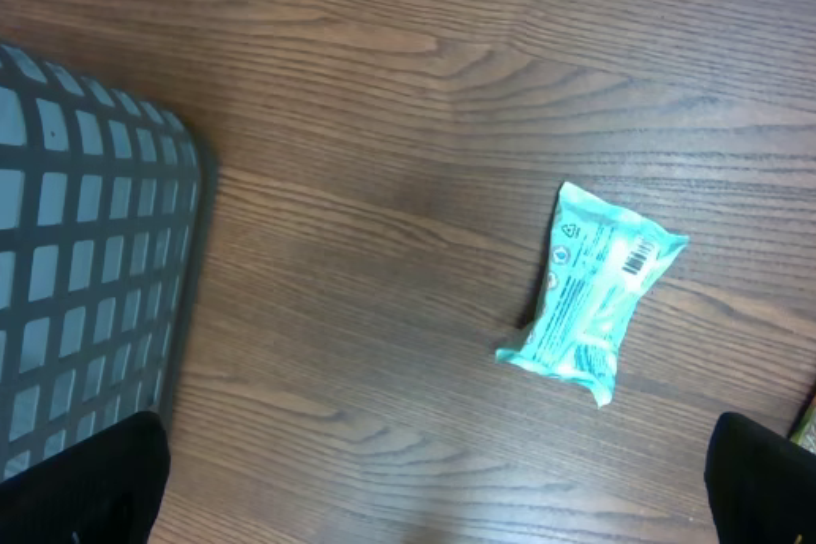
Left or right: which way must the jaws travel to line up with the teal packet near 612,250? Confirmed: right.
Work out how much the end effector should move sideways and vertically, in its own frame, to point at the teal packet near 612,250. It's 4.6 in to the right and 2.6 in down.
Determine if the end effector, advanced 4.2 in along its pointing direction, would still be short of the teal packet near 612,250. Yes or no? yes
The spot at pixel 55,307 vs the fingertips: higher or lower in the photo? In the photo, the spot at pixel 55,307 appears higher than the fingertips.
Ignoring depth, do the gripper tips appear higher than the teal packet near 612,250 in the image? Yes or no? No.
